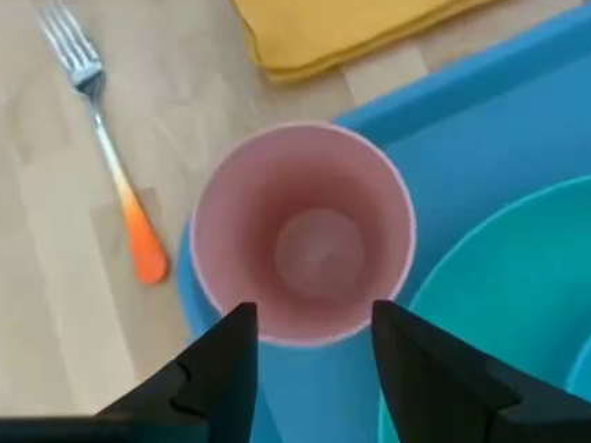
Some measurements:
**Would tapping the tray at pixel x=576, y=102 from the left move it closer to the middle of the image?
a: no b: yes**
a

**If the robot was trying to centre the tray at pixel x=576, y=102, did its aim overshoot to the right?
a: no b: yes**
a

